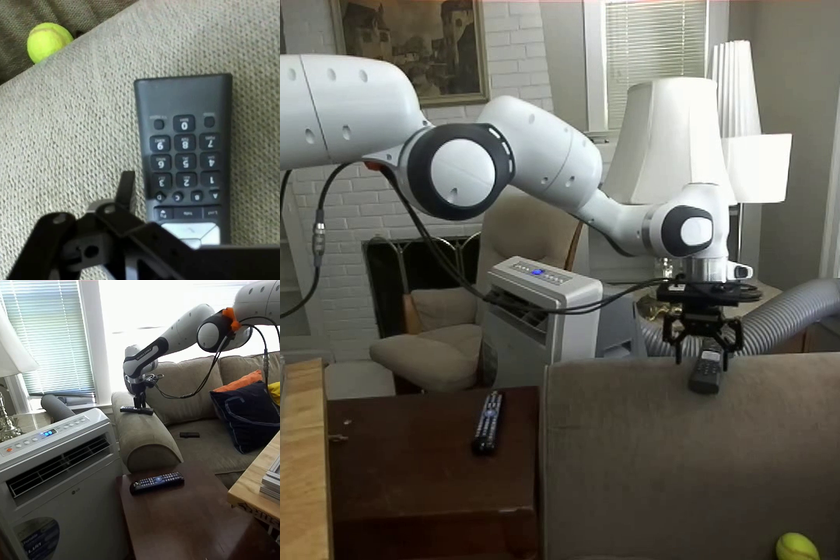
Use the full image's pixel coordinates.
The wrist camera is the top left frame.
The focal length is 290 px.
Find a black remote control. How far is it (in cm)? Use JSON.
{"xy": [184, 158], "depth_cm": 14.6}
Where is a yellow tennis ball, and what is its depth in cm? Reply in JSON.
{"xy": [48, 42], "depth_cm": 35.3}
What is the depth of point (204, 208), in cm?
15.0
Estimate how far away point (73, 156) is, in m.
0.185
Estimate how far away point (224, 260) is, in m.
0.088
